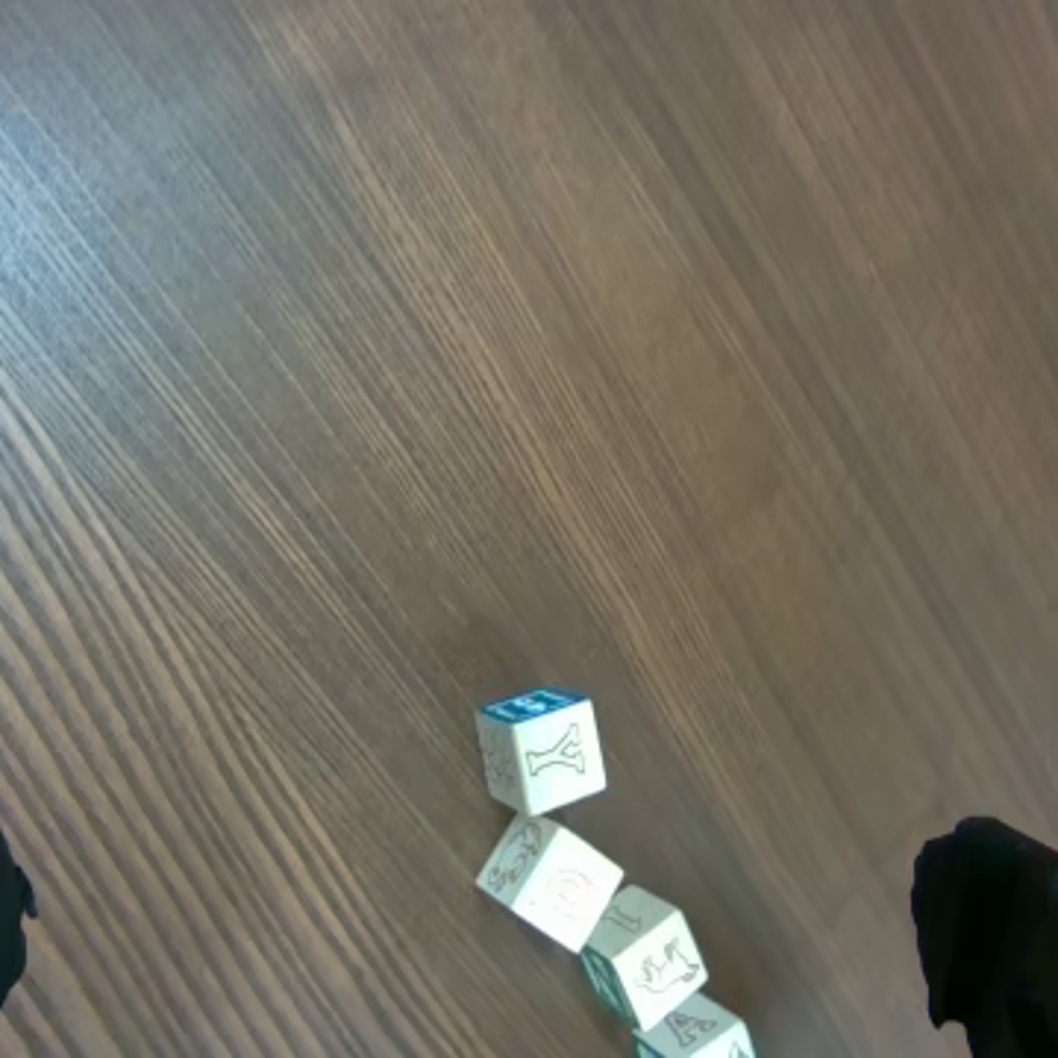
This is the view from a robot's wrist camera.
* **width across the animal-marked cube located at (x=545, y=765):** 37 millimeters
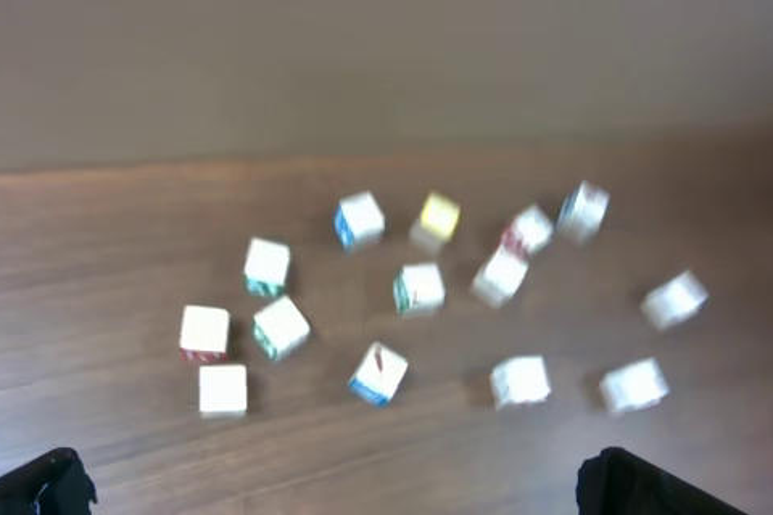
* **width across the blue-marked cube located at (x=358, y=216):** 41 millimeters
